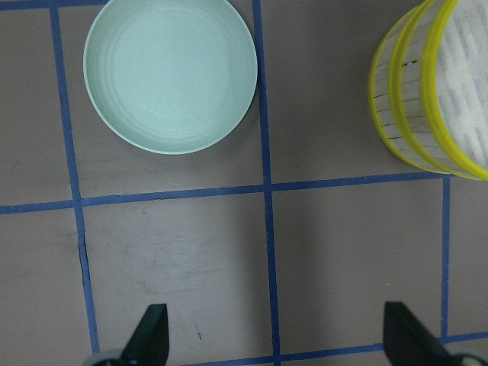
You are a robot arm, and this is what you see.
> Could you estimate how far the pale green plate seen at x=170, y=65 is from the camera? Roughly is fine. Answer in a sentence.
It's roughly 17 in from the lens.
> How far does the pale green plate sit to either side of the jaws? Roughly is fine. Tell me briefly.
4 in left.
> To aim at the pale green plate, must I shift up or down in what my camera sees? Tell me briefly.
Up, in the camera frame.
